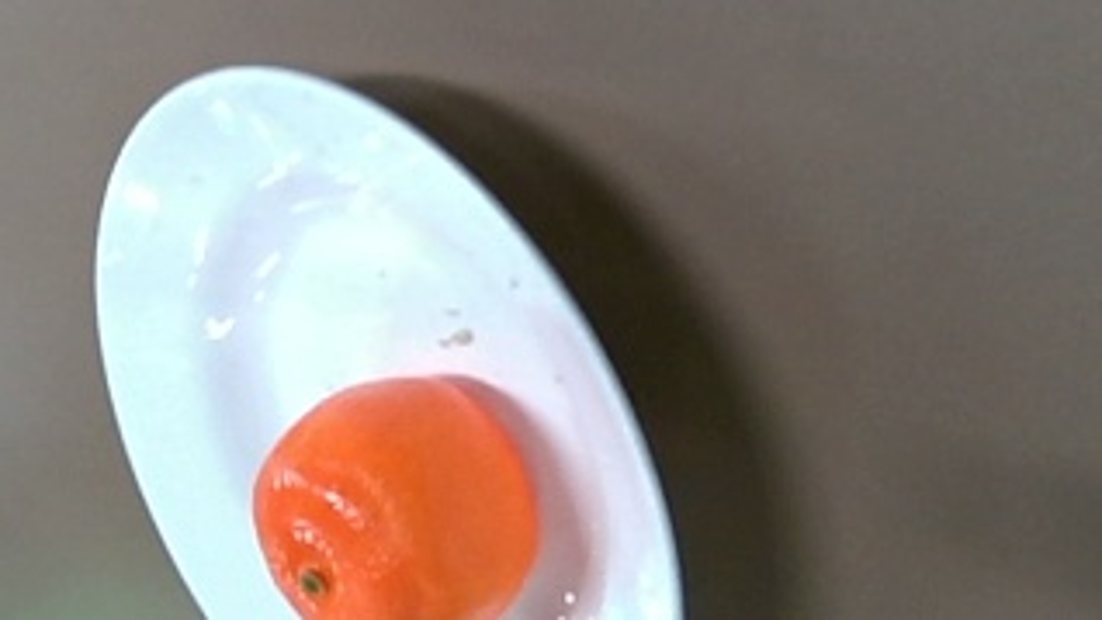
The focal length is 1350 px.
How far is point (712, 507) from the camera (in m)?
0.316
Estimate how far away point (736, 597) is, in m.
0.319
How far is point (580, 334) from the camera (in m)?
0.272
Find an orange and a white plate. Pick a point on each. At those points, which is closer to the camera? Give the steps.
Orange: pixel (393, 503), depth ≈ 31.2 cm
White plate: pixel (292, 251), depth ≈ 38.3 cm
Compare the depths: 31.2 < 38.3
Closer to the camera: orange
